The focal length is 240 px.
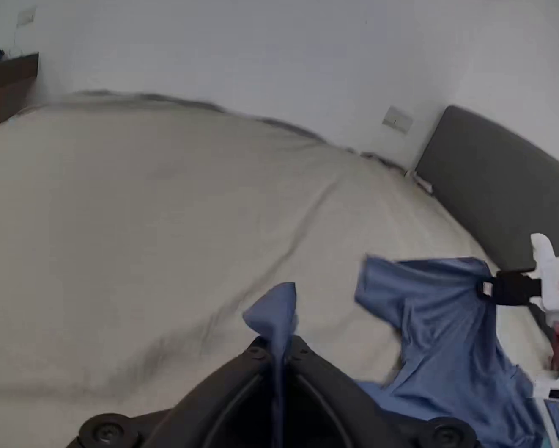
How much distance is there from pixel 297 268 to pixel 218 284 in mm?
127

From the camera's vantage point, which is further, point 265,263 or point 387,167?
point 387,167

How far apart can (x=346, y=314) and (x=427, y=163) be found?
4.137ft

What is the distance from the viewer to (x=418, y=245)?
0.577 m

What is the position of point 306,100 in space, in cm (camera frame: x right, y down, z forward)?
(12.9, -59.8, 106.4)

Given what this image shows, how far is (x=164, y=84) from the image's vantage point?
0.928m

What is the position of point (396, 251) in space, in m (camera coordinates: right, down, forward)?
(0.269, 0.062, 0.508)

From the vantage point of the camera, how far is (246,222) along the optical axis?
1.368 feet

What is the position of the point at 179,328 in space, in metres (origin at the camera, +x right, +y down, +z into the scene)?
(-0.108, 0.112, 0.228)

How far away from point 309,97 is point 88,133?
94.0 cm

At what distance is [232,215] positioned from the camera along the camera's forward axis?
0.420m

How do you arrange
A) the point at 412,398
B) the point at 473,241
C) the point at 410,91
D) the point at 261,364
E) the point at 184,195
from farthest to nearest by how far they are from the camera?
the point at 410,91 > the point at 473,241 > the point at 184,195 > the point at 412,398 > the point at 261,364

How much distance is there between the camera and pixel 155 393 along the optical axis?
165mm

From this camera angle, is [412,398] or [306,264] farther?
[306,264]

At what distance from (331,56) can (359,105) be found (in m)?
0.290

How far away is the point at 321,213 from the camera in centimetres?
53.3

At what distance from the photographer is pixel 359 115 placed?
1124mm

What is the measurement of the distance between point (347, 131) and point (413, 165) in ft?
1.668

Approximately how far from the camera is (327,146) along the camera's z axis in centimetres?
108.6

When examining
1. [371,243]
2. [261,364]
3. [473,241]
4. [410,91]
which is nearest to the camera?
[261,364]

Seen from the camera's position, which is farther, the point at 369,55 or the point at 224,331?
the point at 369,55

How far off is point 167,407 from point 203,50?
1202mm

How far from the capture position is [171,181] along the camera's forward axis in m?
0.445
